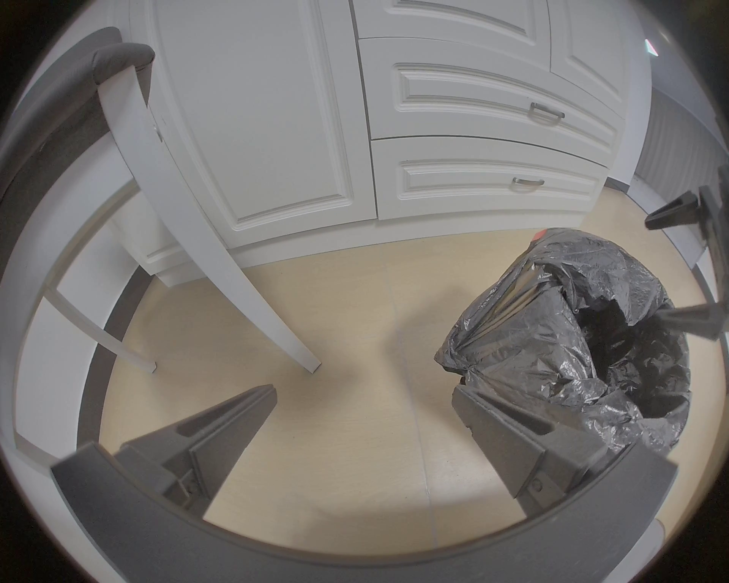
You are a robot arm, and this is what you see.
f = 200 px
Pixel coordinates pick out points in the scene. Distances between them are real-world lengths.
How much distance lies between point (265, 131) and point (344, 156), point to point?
15.6cm
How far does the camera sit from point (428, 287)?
41.8cm
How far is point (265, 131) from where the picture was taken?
26.9cm
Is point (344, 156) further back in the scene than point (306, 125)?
Yes
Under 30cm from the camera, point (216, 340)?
No
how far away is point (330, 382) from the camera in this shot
32.0cm
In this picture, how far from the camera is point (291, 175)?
34.4cm
